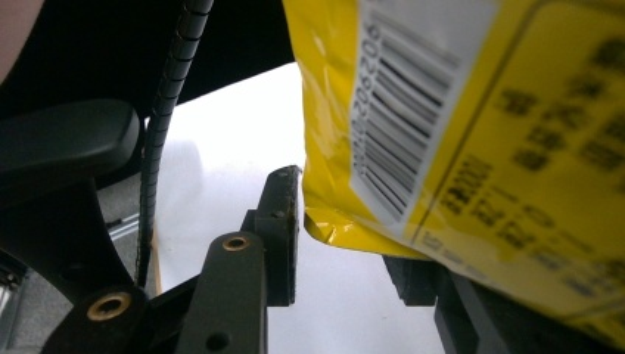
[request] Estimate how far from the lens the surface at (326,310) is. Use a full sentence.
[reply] The surface at (326,310) sits 18.2 centimetres from the camera.
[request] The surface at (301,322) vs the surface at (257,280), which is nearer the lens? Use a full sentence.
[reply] Comparing the surface at (301,322) and the surface at (257,280), the smaller distance from the camera belongs to the surface at (257,280).
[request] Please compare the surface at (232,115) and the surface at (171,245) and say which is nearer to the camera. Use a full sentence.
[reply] Comparing the surface at (232,115) and the surface at (171,245), the smaller distance from the camera belongs to the surface at (171,245).
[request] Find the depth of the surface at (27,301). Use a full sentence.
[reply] Looking through the camera, the surface at (27,301) is about 109.4 centimetres away.
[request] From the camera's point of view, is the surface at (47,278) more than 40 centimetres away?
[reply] no
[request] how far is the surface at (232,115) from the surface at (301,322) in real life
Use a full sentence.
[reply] Taking depth into account, the surface at (301,322) and the surface at (232,115) are 23.0 centimetres apart.
